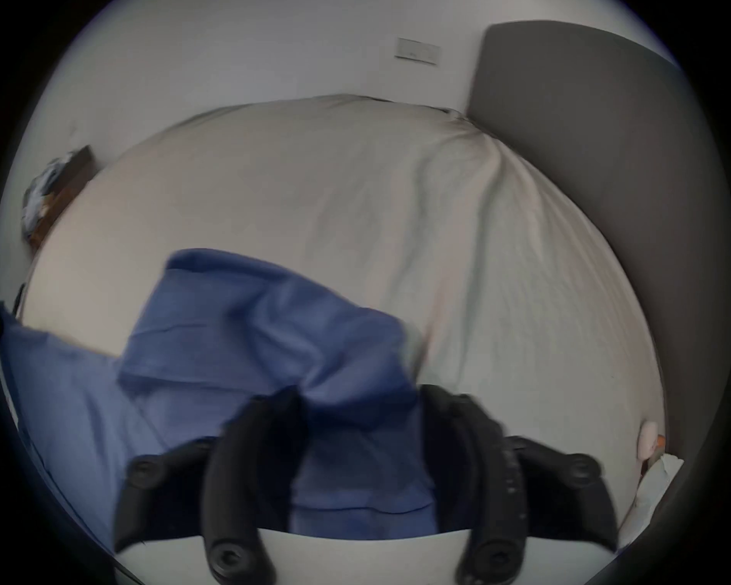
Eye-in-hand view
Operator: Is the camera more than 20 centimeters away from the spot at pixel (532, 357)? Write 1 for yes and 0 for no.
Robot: 0
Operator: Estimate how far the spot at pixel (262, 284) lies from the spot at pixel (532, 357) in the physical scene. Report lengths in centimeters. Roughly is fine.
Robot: 20 centimeters.
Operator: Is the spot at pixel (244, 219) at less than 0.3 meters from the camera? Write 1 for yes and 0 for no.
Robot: 1
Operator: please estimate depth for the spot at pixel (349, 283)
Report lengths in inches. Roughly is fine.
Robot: 6 inches.
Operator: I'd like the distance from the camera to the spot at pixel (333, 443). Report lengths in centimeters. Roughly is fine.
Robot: 10 centimeters.
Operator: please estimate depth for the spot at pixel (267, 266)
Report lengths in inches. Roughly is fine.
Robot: 6 inches.
